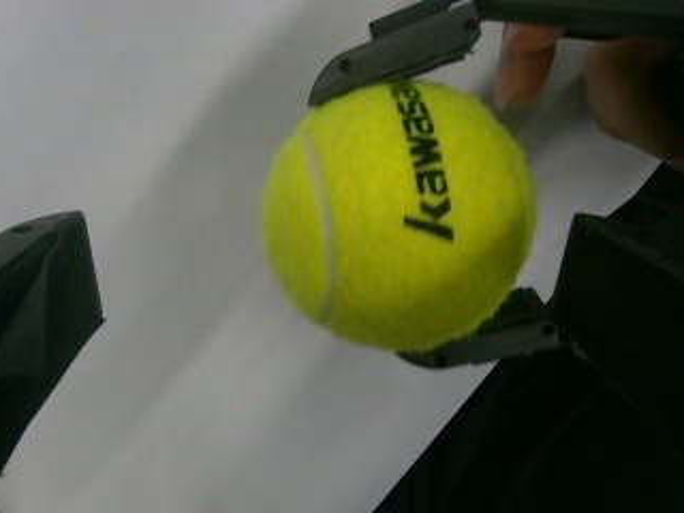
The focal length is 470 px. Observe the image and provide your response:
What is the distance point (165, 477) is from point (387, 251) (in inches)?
6.59

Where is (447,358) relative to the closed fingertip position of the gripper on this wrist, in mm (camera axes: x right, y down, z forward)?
(32, 31, 18)

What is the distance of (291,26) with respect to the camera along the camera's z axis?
0.17m

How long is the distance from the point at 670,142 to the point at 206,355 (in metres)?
0.18

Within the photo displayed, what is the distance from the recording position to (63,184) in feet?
0.54

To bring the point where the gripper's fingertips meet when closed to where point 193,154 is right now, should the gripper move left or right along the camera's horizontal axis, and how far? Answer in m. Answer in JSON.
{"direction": "left", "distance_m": 0.053}

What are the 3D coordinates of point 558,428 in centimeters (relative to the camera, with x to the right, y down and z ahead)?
(11.5, 9.2, 25.6)

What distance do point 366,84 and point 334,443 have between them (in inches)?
6.39

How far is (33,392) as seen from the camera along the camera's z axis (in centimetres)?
6.4

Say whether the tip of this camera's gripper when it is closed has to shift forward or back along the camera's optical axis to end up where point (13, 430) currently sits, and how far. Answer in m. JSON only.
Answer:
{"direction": "back", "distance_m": 0.048}

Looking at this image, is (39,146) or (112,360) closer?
(39,146)

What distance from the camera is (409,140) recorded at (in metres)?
0.09

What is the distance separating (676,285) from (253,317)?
0.15 metres

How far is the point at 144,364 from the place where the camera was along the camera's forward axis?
0.610 feet

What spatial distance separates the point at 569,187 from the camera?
0.21 metres

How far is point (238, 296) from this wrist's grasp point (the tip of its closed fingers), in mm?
93

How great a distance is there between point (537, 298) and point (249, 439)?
0.459 ft

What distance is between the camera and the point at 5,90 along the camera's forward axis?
0.15 m

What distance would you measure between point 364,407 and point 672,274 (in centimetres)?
16.2

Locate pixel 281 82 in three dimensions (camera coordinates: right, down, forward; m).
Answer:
(-0.024, -0.067, 0.176)

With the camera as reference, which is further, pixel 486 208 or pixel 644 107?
pixel 644 107

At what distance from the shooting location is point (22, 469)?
0.599ft

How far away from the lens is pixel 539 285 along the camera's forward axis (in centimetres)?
21.8

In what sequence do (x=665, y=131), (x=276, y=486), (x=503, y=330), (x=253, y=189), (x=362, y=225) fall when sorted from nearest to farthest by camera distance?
(x=362, y=225), (x=503, y=330), (x=665, y=131), (x=253, y=189), (x=276, y=486)

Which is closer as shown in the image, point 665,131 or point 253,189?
point 665,131

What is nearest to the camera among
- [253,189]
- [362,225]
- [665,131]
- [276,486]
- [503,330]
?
[362,225]

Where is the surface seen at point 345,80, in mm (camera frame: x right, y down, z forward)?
(1, -43, 112)
